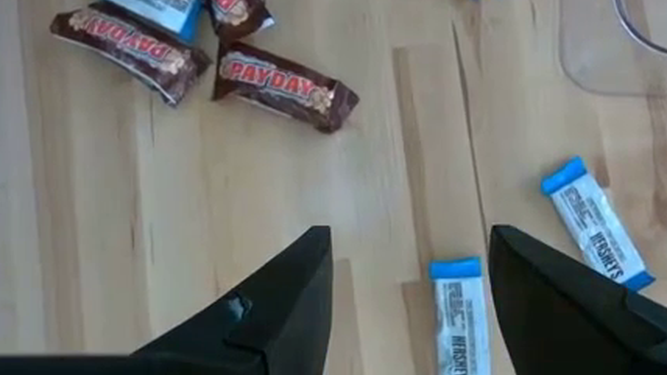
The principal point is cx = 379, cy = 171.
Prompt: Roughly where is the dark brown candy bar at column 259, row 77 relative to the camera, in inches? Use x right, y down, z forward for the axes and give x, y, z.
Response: (-2.9, -2.3, 12.7)

